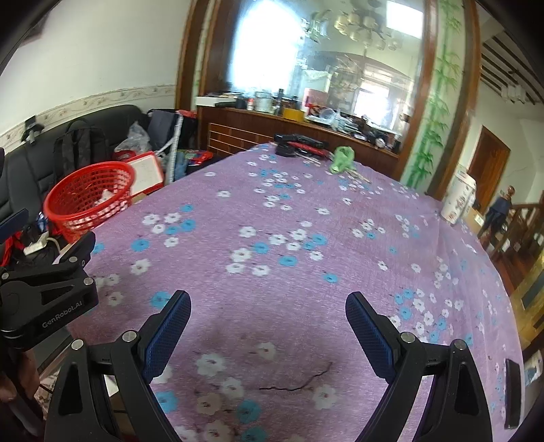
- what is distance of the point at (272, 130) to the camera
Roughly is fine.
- 95 centimeters
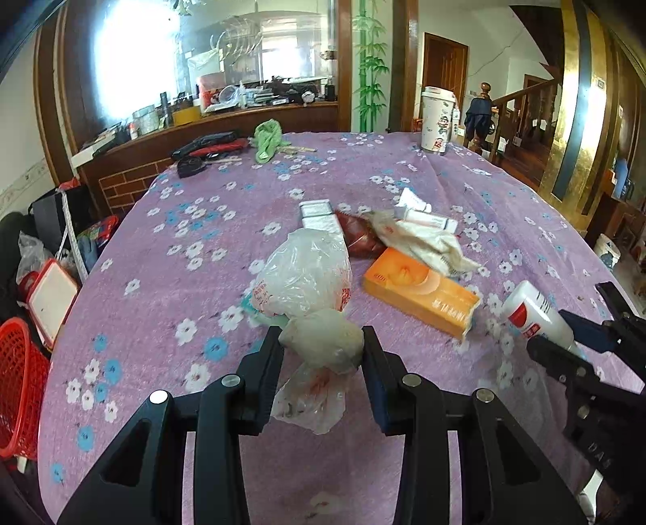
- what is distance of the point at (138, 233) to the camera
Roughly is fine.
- 31 centimeters
